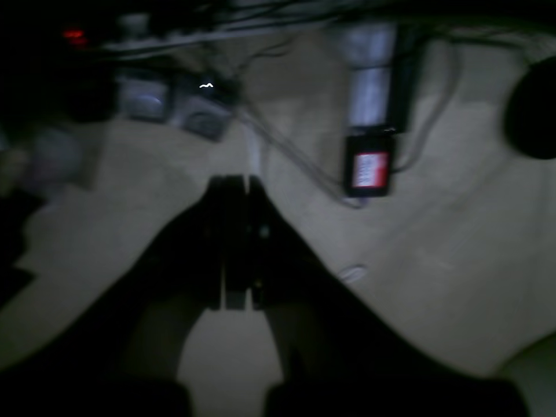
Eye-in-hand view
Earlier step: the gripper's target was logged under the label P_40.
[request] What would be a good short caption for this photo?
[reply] Dim view of scattered cables and gadgets
[request] need width of the object near 368,168
Give it in inches. Leave out the unit.
[reply] 3.7
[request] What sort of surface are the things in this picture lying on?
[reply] They are on a plain, pale greyish-beige surface, dimly lit.
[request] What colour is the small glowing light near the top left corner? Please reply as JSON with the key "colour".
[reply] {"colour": "red"}
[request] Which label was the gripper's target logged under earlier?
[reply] P_40
[request] What is the depth value of the object near 368,168, in inches? Leave out the unit.
[reply] 25.7
